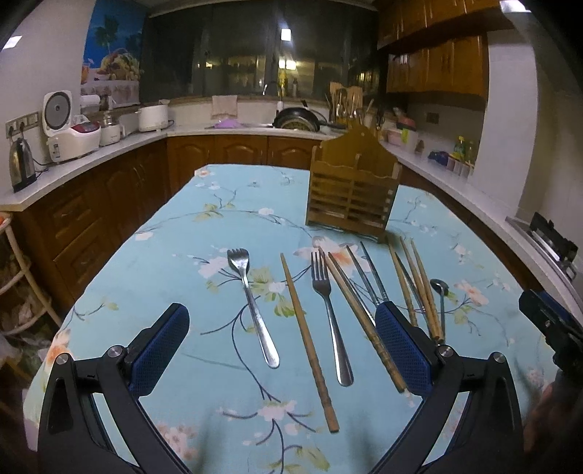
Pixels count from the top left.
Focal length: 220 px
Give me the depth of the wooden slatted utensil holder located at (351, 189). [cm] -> 34.3 cm
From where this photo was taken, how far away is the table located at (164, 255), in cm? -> 29.1 cm
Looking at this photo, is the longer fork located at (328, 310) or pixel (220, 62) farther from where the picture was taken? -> pixel (220, 62)
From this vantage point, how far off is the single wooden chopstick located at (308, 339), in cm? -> 20.7 cm
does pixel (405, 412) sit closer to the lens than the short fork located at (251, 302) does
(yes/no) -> yes
